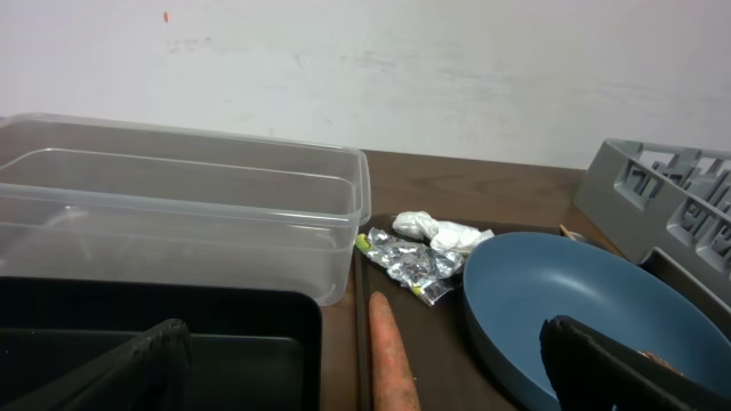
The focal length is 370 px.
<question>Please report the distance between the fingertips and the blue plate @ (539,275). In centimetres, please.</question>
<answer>32.1 centimetres</answer>
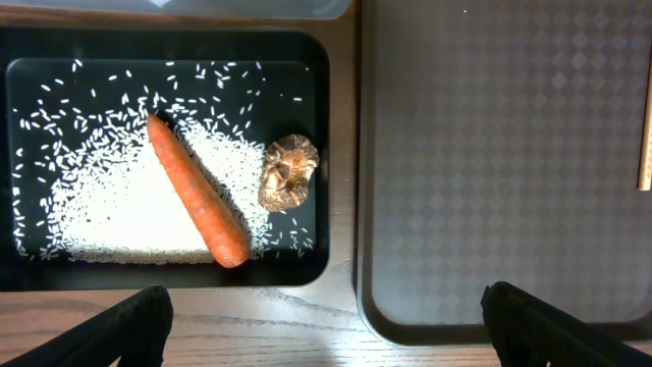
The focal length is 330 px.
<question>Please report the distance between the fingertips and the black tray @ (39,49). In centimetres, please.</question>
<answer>30.8 centimetres</answer>
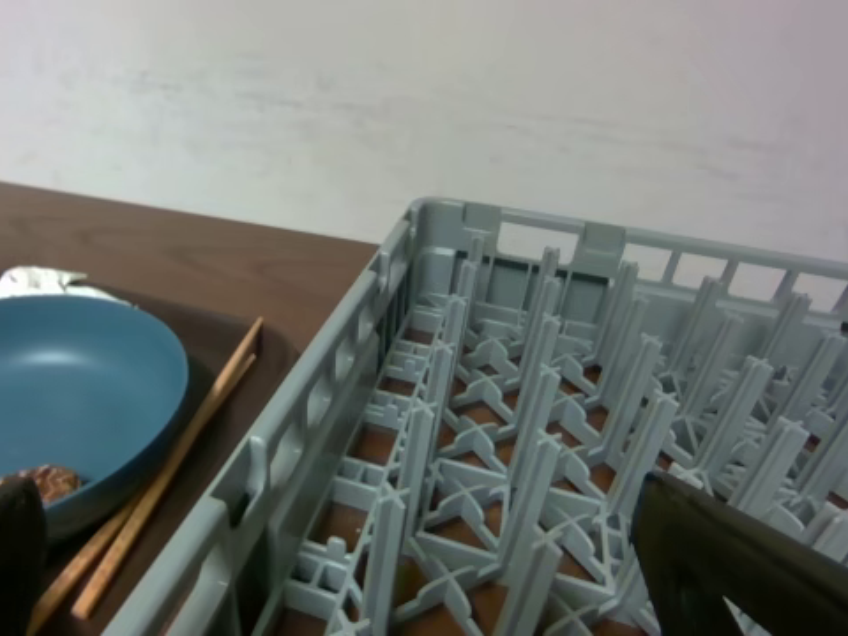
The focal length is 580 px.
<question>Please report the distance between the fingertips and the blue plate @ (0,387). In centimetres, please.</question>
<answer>35.0 centimetres</answer>
